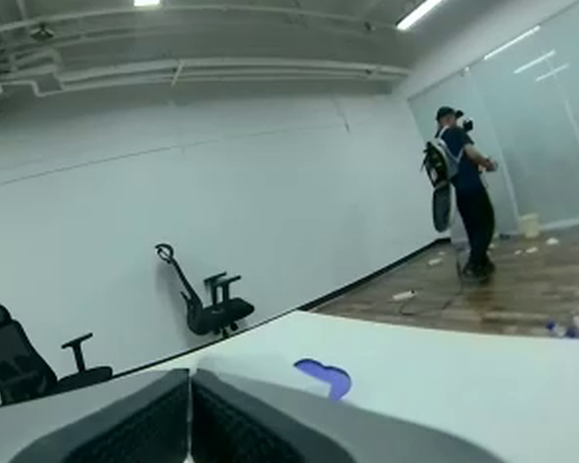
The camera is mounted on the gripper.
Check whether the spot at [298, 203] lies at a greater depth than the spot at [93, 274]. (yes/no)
yes
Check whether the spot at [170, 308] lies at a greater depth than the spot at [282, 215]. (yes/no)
no
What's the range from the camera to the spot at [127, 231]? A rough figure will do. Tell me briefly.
2.5 meters or so.
